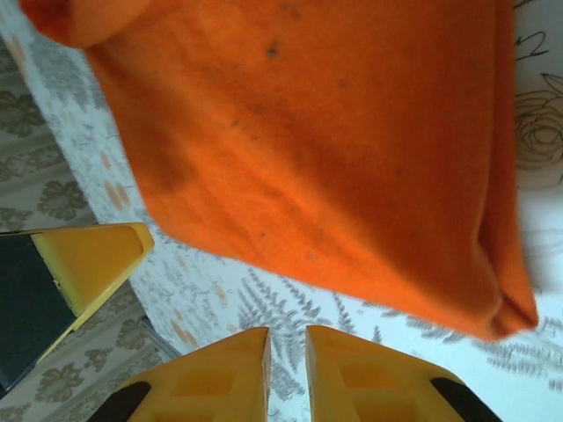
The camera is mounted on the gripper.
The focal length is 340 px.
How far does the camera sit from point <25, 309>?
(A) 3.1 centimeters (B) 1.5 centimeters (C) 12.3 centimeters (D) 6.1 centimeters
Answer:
C
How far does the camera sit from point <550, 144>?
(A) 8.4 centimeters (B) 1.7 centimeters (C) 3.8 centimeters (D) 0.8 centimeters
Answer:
A
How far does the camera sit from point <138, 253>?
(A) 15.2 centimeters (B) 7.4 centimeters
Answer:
A
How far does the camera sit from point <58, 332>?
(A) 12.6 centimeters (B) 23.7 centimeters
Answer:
A
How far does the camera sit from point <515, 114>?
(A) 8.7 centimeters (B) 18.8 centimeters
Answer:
A
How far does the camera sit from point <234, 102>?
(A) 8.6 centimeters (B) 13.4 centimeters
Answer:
B
